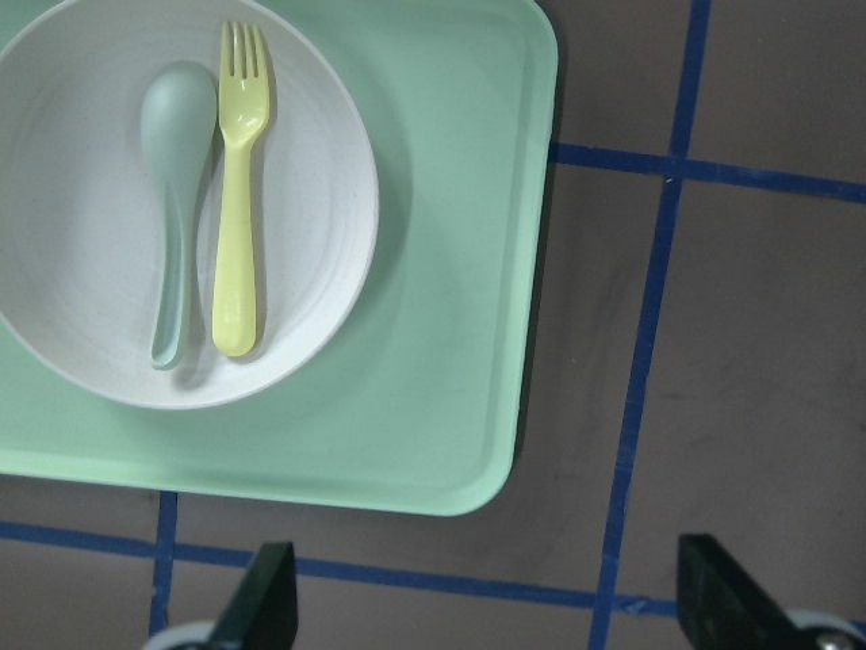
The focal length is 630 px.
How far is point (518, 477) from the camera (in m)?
0.340
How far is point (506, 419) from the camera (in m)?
0.326
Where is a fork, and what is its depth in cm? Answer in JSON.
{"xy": [245, 81], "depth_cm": 30.1}
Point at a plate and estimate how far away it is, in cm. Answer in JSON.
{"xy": [79, 206], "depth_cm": 31.2}
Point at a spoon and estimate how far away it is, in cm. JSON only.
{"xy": [179, 109], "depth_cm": 29.4}
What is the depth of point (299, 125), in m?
0.308
